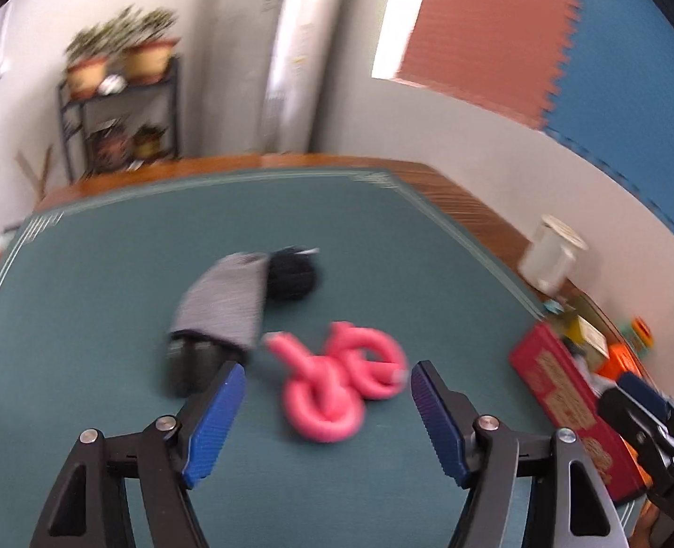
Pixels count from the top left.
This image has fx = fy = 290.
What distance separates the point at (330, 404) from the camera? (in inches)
6.9 inches
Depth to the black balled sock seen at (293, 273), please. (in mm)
240 millimetres
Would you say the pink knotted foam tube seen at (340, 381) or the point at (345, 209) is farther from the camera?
The point at (345, 209)
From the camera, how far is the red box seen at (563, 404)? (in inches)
7.5 inches
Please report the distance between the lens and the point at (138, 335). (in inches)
8.0 inches
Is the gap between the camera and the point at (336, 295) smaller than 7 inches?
No
